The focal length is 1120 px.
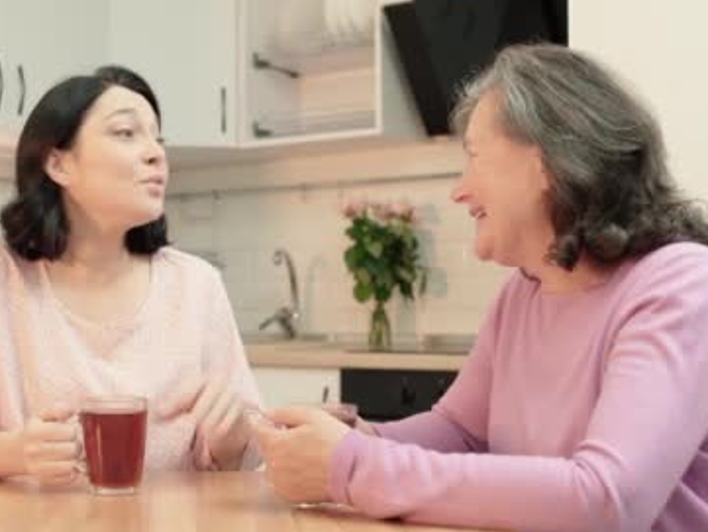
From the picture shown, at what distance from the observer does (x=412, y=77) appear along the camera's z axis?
3462mm

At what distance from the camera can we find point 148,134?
176cm

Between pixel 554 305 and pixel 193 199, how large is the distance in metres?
2.89

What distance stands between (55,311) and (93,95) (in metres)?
0.36

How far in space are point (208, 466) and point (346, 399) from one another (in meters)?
1.48

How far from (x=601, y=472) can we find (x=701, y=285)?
26 cm

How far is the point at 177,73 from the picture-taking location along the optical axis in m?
3.69

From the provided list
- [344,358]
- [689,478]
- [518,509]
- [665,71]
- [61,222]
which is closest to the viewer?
[518,509]

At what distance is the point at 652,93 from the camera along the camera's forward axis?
2275 millimetres

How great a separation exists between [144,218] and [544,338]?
2.22 ft

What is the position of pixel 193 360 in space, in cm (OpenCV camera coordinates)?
(-25, 15, 171)

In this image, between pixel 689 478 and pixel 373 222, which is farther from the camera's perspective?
pixel 373 222

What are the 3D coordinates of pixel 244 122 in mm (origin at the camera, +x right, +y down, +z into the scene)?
(-363, -473, 3676)

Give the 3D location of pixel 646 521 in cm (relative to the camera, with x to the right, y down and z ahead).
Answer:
(28, 24, 108)

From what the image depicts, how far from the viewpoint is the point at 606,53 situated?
7.61 ft

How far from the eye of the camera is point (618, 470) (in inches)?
41.0

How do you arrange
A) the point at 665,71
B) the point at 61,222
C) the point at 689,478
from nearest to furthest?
the point at 689,478 < the point at 61,222 < the point at 665,71

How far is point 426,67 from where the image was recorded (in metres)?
3.39

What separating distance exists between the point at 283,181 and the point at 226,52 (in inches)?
20.1

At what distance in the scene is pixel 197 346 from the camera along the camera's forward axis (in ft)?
5.67

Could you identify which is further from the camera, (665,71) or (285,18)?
(285,18)

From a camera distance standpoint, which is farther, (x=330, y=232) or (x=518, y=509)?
(x=330, y=232)

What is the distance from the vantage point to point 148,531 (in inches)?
41.7
